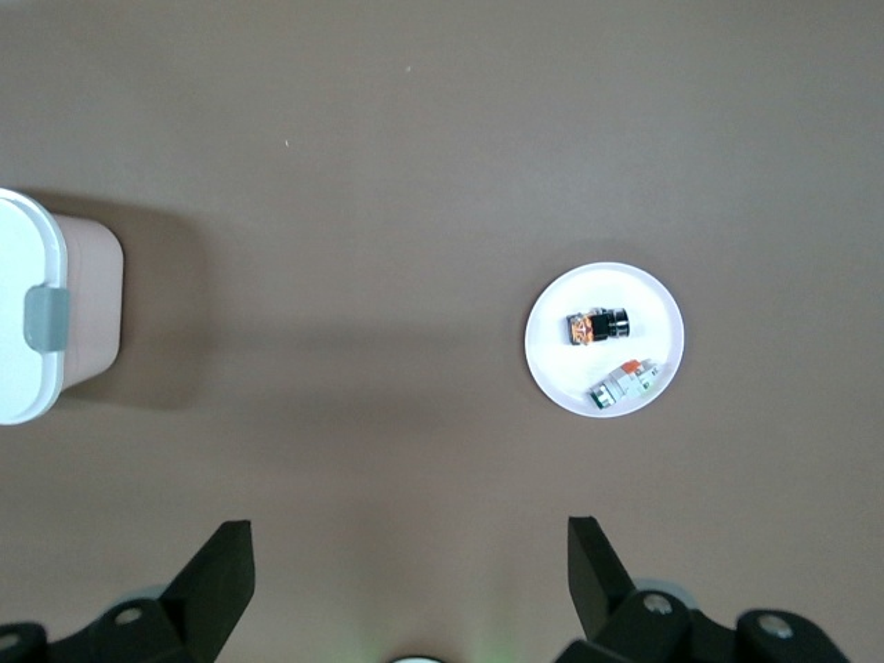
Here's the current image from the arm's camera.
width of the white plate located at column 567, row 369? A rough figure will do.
approximately 18 centimeters
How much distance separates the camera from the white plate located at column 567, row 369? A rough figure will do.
approximately 65 centimeters
